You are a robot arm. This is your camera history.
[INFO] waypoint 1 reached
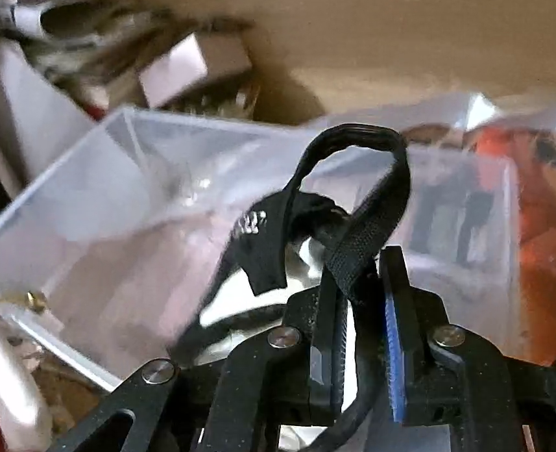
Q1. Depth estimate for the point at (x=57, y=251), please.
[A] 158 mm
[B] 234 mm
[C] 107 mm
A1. B

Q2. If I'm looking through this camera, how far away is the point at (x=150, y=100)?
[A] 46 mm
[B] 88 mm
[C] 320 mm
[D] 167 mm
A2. C

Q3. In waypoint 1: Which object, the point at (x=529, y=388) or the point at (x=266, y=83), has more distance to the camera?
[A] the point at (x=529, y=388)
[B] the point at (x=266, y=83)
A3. B

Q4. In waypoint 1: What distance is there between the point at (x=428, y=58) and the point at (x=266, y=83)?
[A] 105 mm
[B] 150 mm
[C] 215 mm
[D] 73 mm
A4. B

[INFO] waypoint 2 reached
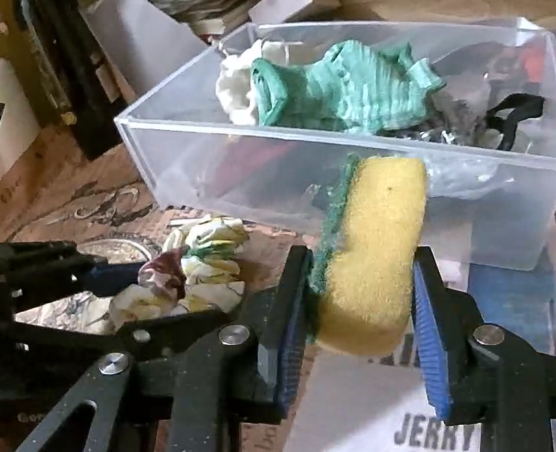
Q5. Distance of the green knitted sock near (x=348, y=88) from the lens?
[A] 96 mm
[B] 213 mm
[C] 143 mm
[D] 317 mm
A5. B

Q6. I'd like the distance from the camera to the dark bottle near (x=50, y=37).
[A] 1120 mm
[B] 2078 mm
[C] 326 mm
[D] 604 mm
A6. C

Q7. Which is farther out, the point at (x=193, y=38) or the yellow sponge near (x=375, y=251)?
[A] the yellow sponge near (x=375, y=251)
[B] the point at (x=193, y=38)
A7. B

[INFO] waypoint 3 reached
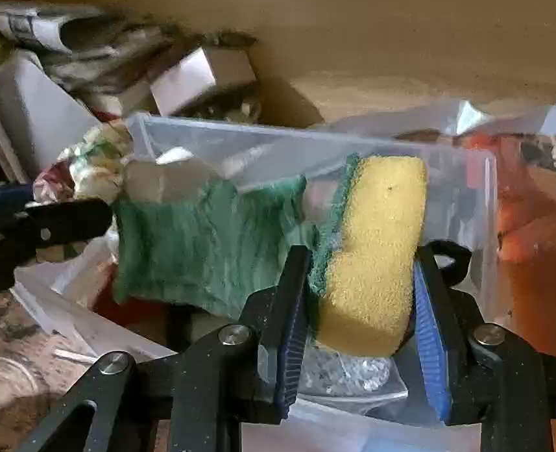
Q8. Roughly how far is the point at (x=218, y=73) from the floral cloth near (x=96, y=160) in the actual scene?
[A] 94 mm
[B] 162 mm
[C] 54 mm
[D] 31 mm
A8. B

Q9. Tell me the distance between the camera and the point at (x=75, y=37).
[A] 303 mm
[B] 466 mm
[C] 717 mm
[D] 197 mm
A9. A

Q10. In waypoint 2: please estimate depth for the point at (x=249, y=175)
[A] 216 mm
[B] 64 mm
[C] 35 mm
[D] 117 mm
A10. A

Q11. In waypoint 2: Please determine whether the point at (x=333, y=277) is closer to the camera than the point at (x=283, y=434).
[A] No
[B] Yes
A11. B

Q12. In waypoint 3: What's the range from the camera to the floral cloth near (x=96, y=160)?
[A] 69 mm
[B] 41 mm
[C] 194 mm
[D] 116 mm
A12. C

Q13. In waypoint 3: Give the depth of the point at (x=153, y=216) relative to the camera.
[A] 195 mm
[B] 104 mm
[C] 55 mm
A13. A

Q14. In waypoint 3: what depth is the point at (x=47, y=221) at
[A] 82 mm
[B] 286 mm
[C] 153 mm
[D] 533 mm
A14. C

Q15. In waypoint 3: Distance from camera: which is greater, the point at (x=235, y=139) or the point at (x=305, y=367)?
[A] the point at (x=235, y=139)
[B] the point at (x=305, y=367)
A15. A

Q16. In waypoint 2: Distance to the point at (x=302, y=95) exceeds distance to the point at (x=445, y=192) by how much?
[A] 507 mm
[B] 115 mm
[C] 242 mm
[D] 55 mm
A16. D

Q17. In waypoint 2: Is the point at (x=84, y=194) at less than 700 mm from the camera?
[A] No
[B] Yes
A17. B

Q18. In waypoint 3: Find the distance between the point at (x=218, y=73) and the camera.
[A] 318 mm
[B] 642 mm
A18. A

